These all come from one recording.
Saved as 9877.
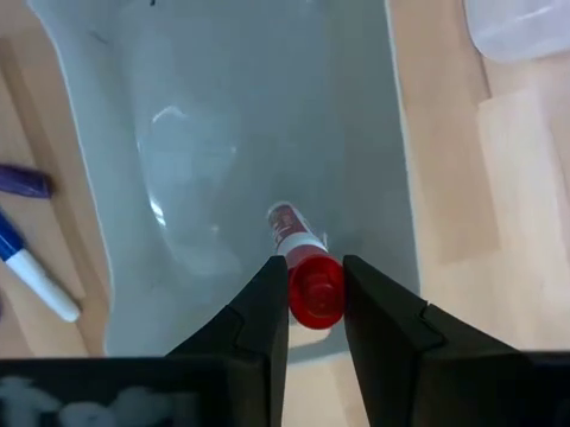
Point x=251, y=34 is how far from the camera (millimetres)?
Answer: 221
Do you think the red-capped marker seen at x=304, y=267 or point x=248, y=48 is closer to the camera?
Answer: red-capped marker seen at x=304, y=267
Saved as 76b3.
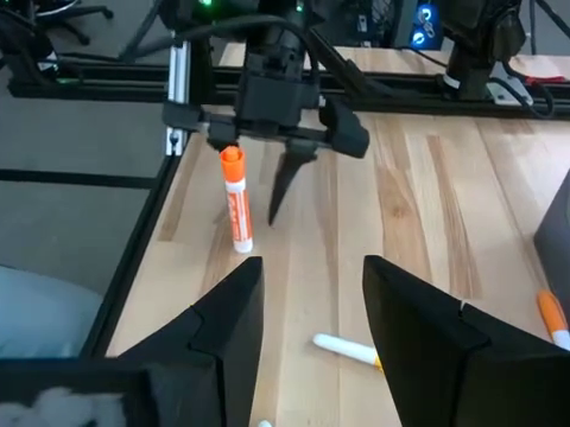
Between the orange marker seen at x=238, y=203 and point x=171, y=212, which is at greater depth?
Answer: point x=171, y=212
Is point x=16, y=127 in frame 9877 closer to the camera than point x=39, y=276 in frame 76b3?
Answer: Yes.
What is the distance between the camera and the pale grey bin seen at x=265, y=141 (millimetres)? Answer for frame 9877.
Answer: 230
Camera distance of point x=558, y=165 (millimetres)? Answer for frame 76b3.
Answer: 456
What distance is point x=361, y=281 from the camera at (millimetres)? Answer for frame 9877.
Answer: 92
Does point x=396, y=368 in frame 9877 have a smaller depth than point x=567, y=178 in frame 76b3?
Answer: Yes.
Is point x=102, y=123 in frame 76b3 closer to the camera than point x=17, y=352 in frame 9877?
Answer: No.
